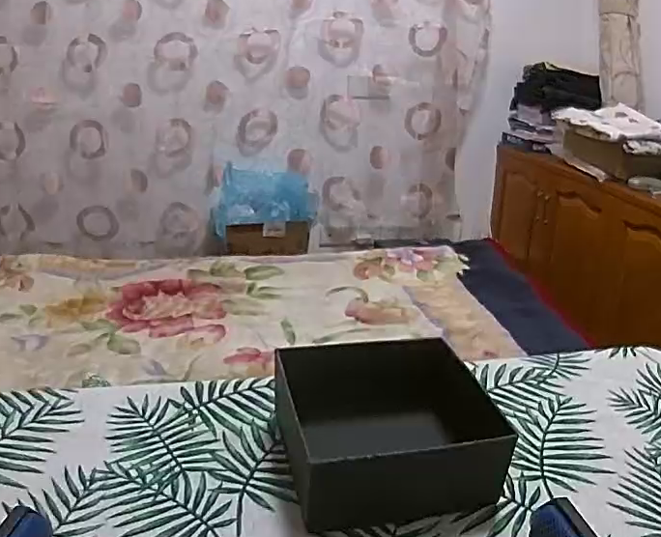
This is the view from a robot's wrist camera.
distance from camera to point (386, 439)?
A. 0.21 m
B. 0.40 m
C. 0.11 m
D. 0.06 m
B. 0.40 m
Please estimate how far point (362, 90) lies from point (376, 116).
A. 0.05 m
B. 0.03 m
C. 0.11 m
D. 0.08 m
C. 0.11 m
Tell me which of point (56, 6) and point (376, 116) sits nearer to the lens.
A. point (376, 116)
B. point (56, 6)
B. point (56, 6)
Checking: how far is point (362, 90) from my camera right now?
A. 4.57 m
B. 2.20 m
B. 2.20 m
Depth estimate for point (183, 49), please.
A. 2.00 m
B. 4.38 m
A. 2.00 m
